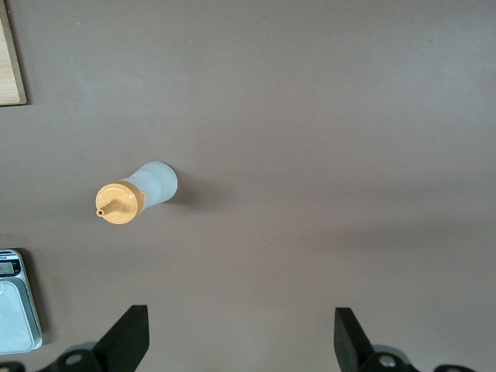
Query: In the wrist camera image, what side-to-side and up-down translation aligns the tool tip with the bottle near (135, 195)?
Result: Move the gripper 14.5 cm left and 3.6 cm up.
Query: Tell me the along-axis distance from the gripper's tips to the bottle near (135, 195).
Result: I'd say 23.2 cm.
